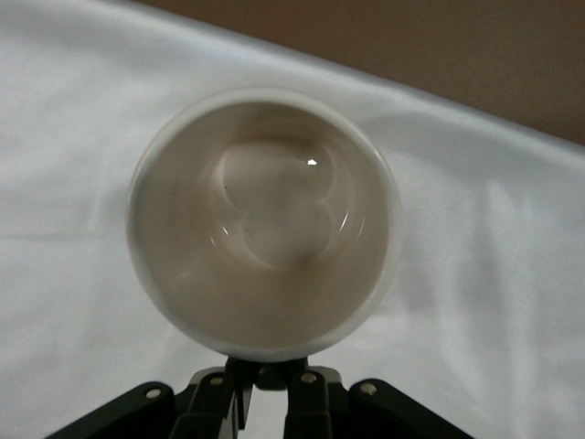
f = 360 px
- Between the point at (165, 251) and the mug @ (265, 224), how much farther out is the latter?
- 5.1 centimetres
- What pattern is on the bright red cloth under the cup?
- The cloth is white and plain, not red
- What's the distance to the point at (489, 160) from the camera position?
- 20.8 centimetres
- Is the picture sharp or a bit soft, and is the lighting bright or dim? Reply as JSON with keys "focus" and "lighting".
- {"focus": "a bit soft", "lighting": "dim"}
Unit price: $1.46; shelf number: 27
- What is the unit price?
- $1.46
- What's the as-the-crow-flies distance from the point at (395, 294) to the point at (51, 212)?
- 23.3 centimetres
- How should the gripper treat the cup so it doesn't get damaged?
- Grip gently, don't drop it
- How far is it from the mug @ (265, 224) over to the point at (489, 160)?
- 13.8 centimetres
